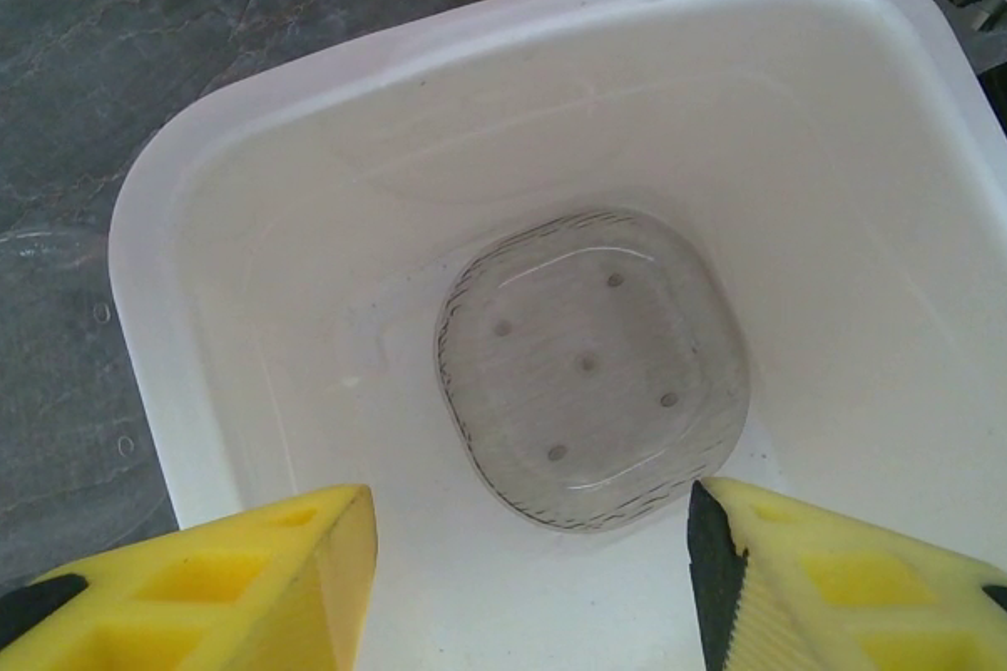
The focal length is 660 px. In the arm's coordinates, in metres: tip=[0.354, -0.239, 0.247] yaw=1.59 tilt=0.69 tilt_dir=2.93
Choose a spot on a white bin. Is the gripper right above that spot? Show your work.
White bin: pixel (770, 97)
Where the gripper would land: (444, 446)
Gap right in the image ≈ 0.106 m
Gap up in the image ≈ 0.124 m
Image right, in the arm's axes = (cos(yaw), sin(yaw)) = (cos(1.59), sin(1.59)) = (-0.019, 1.000)
Image up, in the arm's axes = (-sin(yaw), cos(yaw)) = (-1.000, -0.019)
Move = gap right × image right + gap up × image up = 0.106 × (-0.019, 1.000) + 0.124 × (-1.000, -0.019) = (-0.126, 0.104) m
Target = tip + move = (0.354, -0.239) + (-0.126, 0.104) = (0.228, -0.135) m
Distance to move = √((-0.126)² + 0.104²) = 0.163 m
Lined up (within 0.02 m)? 0.163 ≥ 0.02, so no
